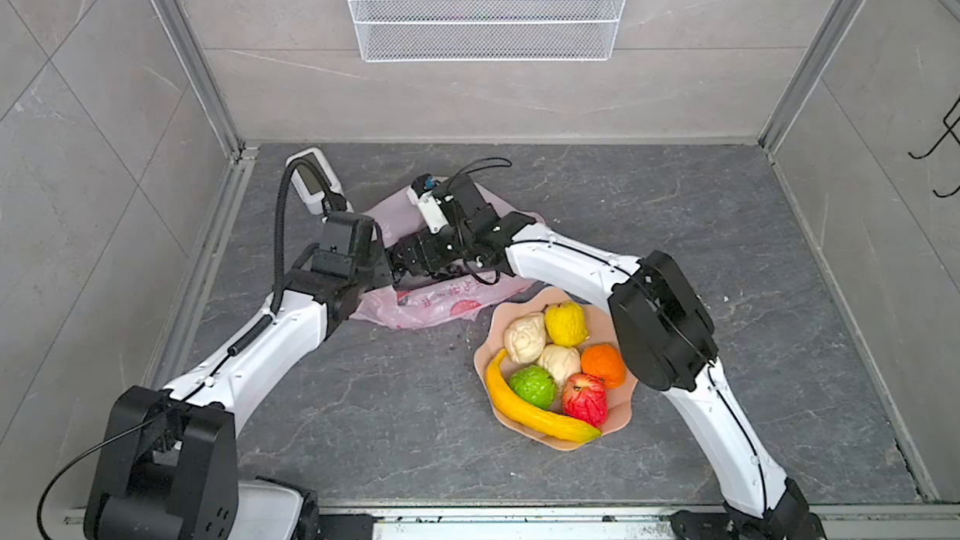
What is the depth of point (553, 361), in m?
0.849
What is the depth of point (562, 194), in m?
1.145
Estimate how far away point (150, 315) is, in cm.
96.7
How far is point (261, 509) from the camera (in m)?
0.575
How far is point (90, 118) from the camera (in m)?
0.819
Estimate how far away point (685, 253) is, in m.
1.057
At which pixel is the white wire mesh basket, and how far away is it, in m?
(395, 17), 0.901 m
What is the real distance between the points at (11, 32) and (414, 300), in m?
0.630
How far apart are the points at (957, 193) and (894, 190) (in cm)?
14.5
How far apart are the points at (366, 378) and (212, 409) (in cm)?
47.6
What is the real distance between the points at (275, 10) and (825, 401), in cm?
113.4
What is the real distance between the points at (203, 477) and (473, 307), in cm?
51.9
